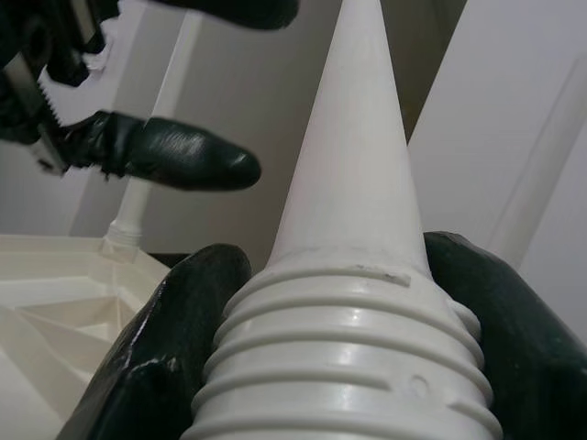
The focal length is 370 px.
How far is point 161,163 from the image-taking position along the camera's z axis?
0.438 ft

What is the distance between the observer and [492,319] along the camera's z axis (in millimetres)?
62

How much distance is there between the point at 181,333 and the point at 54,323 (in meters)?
0.322

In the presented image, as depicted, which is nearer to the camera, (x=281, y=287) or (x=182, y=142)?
(x=281, y=287)

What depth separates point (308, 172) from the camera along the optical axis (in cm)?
8.1

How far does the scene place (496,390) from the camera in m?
0.061

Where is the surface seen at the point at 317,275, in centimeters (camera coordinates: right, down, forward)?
(0.4, 1.0, 6.1)

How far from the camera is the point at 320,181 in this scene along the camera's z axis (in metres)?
0.077

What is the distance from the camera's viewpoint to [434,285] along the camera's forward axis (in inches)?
2.46

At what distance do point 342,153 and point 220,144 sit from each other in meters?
0.071

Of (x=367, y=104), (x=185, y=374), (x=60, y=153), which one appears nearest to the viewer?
(x=185, y=374)

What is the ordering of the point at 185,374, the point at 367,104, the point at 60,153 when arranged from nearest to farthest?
the point at 185,374, the point at 367,104, the point at 60,153

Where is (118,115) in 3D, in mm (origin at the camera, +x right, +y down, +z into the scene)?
(-65, -37, 135)

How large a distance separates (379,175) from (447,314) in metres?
0.031

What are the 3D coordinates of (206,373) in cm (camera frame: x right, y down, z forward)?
(-1.5, 2.6, 6.1)

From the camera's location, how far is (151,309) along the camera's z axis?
65mm

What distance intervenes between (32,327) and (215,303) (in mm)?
312

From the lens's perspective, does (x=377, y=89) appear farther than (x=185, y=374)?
Yes

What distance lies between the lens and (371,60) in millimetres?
102

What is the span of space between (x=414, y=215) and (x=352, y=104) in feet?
0.106

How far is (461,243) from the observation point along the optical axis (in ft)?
0.253

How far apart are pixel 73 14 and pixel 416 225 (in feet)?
0.381
